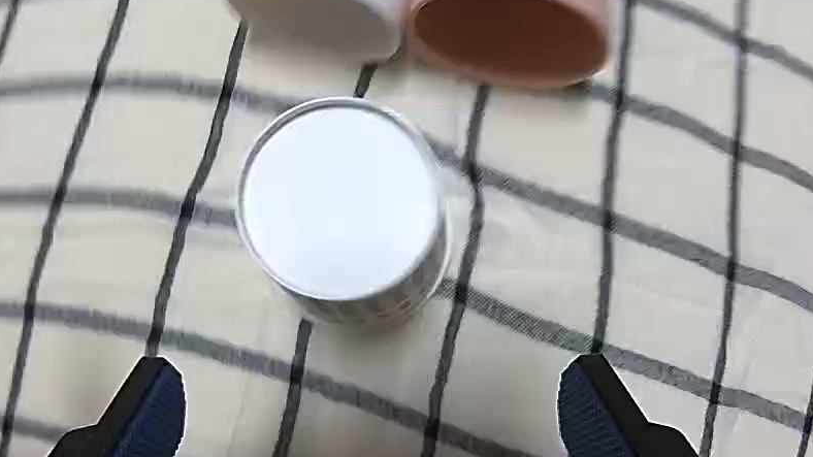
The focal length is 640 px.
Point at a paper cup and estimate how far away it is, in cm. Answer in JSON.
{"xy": [340, 210], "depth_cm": 15.6}
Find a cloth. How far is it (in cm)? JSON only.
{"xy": [49, 108], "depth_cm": 26.0}
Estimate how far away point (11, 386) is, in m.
0.240
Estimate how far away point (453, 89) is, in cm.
25.5
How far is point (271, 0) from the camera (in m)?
0.217
